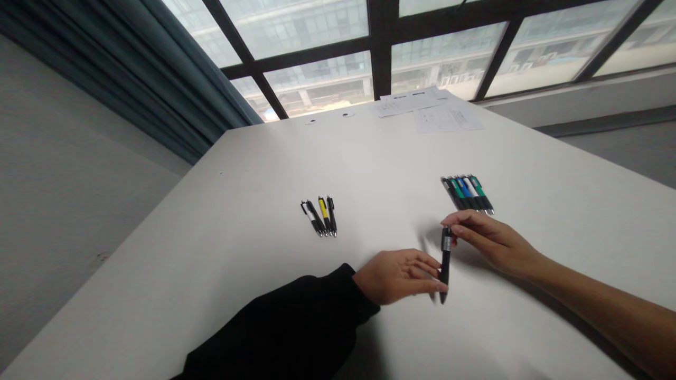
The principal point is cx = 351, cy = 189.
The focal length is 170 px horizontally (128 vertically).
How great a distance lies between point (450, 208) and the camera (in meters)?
0.37

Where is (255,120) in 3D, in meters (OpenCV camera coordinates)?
(-0.668, -0.640, 1.149)

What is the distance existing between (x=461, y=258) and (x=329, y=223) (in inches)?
10.17

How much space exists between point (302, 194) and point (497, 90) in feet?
7.18

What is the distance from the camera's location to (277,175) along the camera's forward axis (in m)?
0.56

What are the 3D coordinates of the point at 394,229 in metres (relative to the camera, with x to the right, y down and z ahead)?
(0.087, 0.108, 0.335)

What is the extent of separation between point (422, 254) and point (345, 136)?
24.95 inches

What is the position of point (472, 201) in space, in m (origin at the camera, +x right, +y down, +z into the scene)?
(0.259, 0.032, 0.353)

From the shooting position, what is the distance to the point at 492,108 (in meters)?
1.31

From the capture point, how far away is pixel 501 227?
0.719 ft

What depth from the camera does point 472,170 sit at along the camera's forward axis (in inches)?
18.96

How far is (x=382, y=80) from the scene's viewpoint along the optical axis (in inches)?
45.30

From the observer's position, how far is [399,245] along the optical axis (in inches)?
12.34

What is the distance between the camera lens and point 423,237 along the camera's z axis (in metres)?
0.32

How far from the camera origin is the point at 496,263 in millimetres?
211

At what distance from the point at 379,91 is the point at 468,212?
4.511 ft

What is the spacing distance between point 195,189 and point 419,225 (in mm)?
678

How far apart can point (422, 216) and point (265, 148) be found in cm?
73.3
